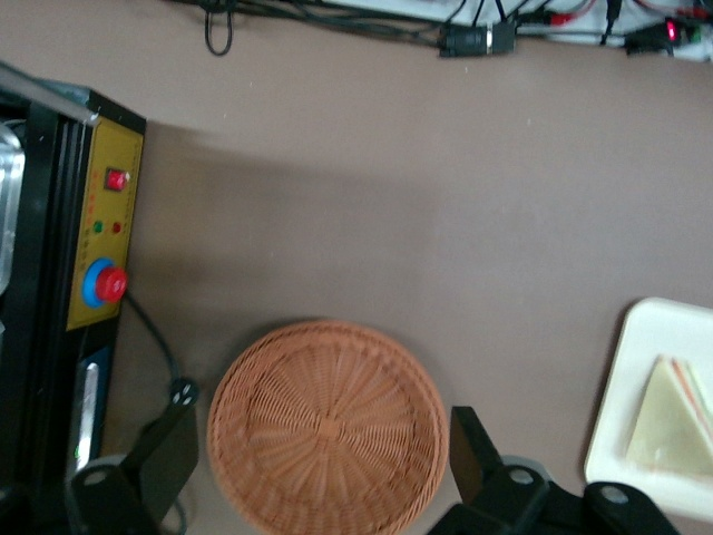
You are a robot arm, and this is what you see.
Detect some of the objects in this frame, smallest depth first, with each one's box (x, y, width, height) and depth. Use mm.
1. black power adapter: [438, 22, 78, 36]; 514 mm
2. white plate: [585, 298, 128, 224]; 551 mm
3. round wicker basket: [207, 321, 241, 214]; 560 mm
4. triangular sandwich: [626, 356, 87, 121]; 560 mm

